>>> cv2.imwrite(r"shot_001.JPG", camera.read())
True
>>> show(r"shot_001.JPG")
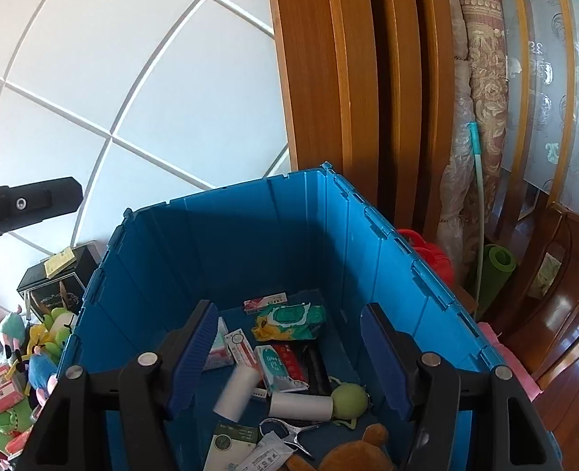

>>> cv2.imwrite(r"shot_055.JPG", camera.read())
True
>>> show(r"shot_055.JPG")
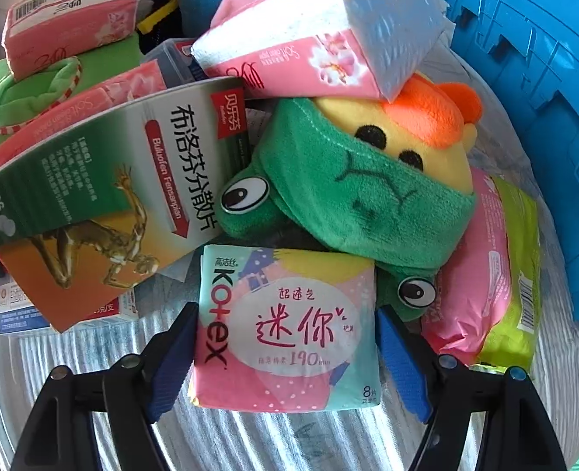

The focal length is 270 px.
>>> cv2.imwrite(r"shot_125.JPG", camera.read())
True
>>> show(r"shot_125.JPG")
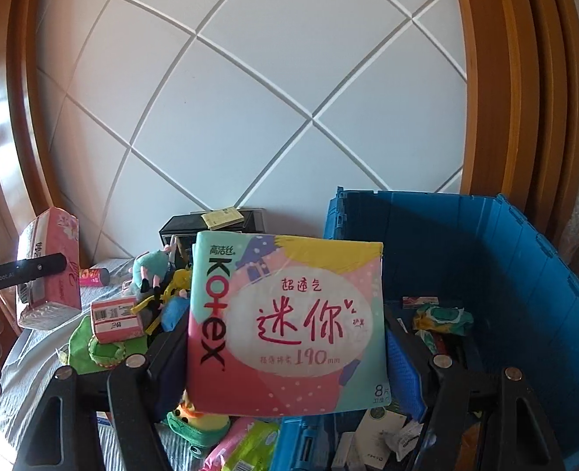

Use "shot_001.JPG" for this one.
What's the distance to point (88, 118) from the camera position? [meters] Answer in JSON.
{"estimate_m": 0.481}
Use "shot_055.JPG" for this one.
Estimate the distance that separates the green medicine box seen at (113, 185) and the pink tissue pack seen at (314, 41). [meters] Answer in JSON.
{"estimate_m": 0.101}
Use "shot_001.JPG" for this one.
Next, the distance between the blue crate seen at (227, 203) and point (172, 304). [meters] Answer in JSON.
{"estimate_m": 0.239}
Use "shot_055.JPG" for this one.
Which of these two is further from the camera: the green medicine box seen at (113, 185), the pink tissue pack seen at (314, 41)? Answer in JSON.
{"estimate": "green medicine box"}
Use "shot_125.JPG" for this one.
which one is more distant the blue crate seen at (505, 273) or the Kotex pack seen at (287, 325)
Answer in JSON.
{"estimate": "blue crate"}
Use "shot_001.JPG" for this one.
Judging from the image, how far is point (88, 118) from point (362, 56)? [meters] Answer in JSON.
{"estimate_m": 0.665}
